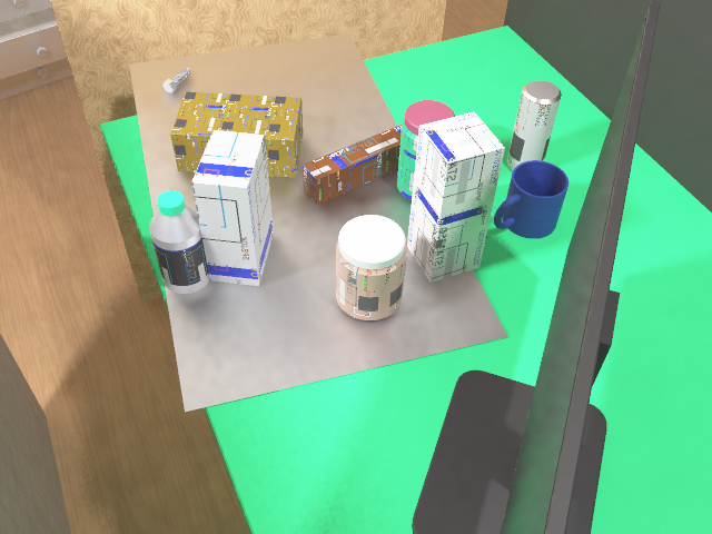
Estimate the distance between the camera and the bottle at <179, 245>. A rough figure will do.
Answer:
883 millimetres
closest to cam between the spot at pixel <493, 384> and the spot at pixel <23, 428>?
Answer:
the spot at pixel <493, 384>
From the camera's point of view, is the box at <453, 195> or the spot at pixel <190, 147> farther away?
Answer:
the spot at pixel <190, 147>
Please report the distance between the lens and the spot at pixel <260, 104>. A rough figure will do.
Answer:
1098 millimetres
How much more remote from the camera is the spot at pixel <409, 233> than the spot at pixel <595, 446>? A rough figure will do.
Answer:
176 millimetres
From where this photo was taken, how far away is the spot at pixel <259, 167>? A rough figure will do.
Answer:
885 millimetres
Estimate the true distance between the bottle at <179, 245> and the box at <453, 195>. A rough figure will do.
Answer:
323 millimetres
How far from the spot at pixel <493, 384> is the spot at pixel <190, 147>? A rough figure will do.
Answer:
534 millimetres
